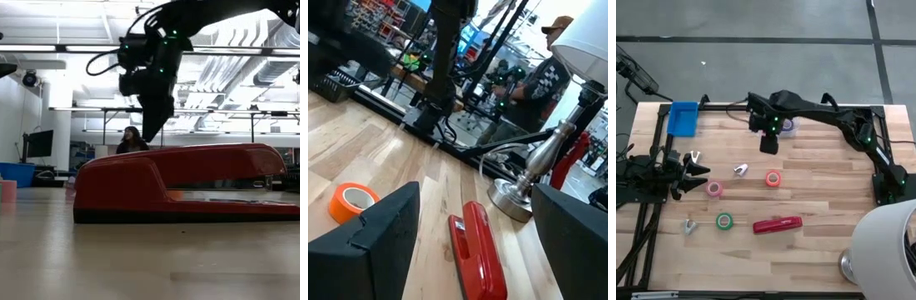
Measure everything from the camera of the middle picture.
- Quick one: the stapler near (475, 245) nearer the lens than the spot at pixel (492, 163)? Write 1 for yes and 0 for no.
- 1
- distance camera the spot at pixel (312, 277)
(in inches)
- 1.5 in
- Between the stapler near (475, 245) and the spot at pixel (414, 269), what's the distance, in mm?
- 92 mm
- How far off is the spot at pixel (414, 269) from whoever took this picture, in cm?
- 33.6 cm
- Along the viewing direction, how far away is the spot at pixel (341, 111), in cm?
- 62.2 cm
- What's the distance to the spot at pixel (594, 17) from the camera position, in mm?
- 496 mm
